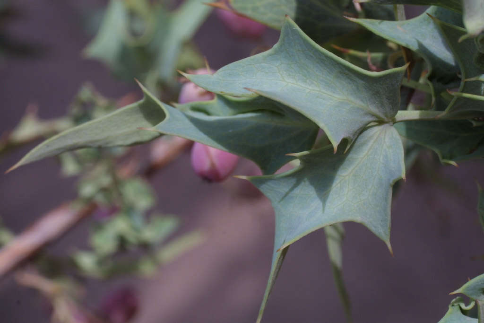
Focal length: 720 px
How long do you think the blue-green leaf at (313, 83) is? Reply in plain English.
The longest side of the blue-green leaf at (313, 83) is approximately 2.9 cm.
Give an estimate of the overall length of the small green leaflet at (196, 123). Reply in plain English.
The estimated length of the small green leaflet at (196, 123) is 4.6 cm.
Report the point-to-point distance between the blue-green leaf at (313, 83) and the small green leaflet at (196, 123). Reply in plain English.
In the real scene, the blue-green leaf at (313, 83) and the small green leaflet at (196, 123) are separated by 1.9 cm, point to point.
